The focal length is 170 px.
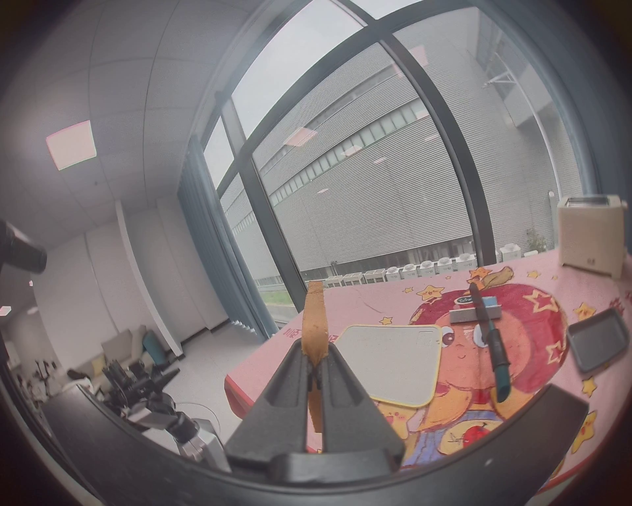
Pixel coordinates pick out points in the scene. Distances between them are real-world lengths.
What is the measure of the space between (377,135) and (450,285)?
2.811ft

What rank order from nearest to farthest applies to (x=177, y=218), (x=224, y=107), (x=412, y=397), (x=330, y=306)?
(x=412, y=397) → (x=330, y=306) → (x=224, y=107) → (x=177, y=218)

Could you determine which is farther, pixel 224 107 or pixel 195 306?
pixel 195 306

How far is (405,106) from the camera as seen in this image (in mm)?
668

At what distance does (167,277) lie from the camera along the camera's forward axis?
2.628m

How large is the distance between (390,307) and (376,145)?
86.9cm

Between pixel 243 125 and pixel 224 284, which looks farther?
pixel 224 284

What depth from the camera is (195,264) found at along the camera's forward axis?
9.756 ft

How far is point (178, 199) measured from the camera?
9.375ft

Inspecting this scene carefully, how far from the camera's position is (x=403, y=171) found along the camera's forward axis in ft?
2.704

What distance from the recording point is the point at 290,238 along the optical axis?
1.571 m

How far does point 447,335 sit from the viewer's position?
0.924ft

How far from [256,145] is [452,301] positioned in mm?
1750

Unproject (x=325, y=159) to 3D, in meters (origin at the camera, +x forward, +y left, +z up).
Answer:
(1.073, -0.069, 0.626)

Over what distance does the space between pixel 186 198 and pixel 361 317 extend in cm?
306.4

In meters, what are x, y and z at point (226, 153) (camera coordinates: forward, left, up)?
(1.680, 1.022, 1.149)

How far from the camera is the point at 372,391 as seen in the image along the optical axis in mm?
247

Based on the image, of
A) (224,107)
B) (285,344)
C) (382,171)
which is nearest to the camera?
(285,344)

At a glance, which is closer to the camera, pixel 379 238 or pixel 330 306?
pixel 330 306

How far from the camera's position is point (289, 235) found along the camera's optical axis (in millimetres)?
1562

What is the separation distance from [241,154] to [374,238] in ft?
4.693

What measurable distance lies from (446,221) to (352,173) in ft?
2.037

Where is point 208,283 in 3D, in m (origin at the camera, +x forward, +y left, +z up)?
(3.073, 2.125, -0.604)
